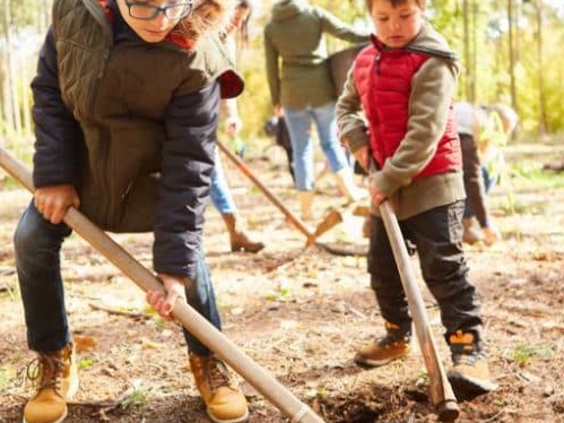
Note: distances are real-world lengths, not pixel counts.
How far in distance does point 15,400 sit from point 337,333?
1.45 meters

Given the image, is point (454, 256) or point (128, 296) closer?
point (454, 256)

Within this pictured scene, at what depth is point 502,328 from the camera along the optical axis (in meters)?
3.37

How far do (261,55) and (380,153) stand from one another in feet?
110

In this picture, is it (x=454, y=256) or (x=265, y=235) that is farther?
(x=265, y=235)

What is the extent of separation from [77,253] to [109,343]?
7.36ft

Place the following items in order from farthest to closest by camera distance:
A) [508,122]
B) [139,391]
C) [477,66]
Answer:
1. [477,66]
2. [508,122]
3. [139,391]

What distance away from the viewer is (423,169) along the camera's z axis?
2.69 meters

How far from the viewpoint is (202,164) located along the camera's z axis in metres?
2.34

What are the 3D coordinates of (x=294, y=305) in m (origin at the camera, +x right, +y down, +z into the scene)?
(0.07, 0.51, 3.84)

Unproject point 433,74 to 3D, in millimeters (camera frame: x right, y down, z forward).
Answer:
(562, -510, 2624)

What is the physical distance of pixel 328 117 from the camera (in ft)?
18.8

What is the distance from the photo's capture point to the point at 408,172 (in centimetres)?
260

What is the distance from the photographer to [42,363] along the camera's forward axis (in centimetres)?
252

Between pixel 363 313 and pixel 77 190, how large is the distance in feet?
5.89

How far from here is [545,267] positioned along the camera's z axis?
15.1ft

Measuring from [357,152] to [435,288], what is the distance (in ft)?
2.15

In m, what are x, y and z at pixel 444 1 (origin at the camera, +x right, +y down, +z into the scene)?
(5.12, -6.59, 22.17)

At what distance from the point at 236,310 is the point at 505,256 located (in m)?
2.17

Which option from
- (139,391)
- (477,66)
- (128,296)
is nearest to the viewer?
(139,391)

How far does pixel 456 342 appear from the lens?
2.67m

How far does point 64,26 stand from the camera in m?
2.17

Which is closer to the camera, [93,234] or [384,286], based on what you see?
[93,234]
